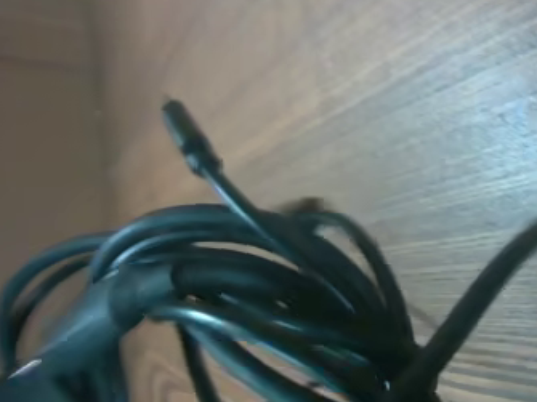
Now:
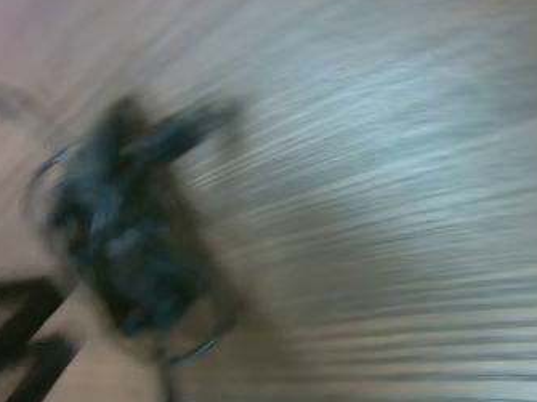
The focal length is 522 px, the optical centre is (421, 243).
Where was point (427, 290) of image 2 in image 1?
out of view
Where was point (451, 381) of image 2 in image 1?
out of view
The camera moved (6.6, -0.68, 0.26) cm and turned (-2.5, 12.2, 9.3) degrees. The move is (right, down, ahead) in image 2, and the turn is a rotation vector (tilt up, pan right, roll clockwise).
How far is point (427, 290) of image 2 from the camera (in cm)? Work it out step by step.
In image 1: out of view, so can't triangulate
Estimated depth: about 15.5 cm
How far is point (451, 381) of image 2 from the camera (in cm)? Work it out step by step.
In image 1: out of view, so can't triangulate
Estimated depth: about 15.8 cm
